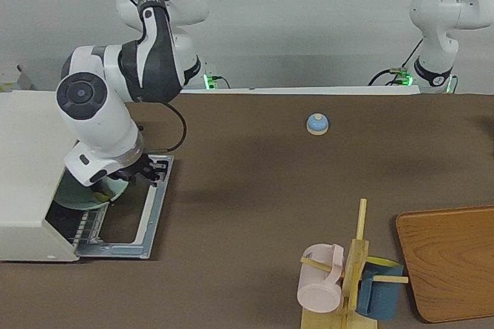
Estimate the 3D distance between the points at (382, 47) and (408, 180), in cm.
101.2
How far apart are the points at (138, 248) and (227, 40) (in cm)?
119.5
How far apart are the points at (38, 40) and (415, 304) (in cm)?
188.8
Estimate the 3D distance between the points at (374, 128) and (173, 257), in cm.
65.3
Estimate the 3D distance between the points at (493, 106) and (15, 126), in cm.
127.3
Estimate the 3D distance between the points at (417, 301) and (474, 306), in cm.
12.2
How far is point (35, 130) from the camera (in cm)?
87.3
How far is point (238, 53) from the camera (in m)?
1.86
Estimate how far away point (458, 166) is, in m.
1.09
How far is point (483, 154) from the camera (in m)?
1.11
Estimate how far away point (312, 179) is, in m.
1.06
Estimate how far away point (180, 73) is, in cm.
65.8
